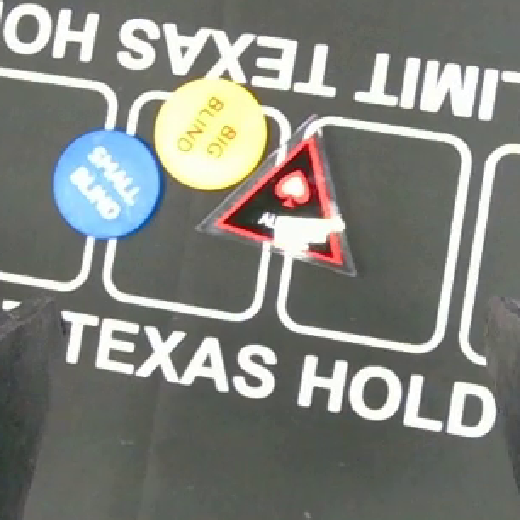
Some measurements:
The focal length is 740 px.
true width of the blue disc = 49 mm
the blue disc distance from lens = 328 mm
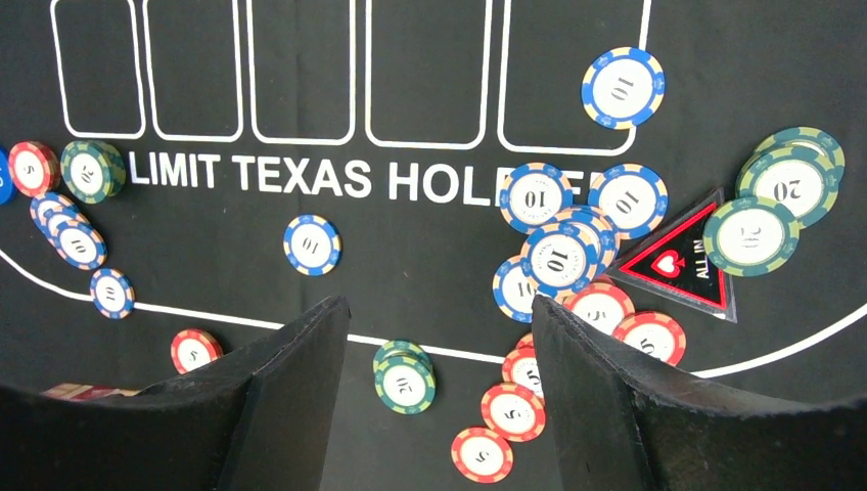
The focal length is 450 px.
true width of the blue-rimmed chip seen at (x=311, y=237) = 40 mm
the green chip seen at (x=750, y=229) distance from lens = 209 mm
